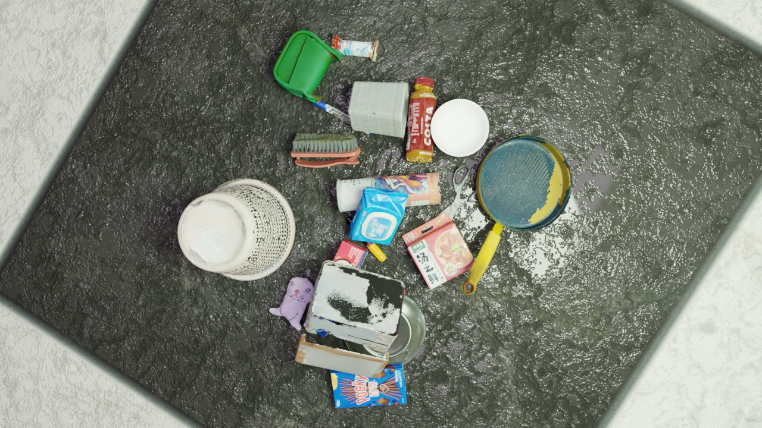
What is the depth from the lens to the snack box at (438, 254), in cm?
115.6
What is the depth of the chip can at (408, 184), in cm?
115.4
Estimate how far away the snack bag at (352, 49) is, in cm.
118.0
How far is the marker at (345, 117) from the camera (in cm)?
118.8
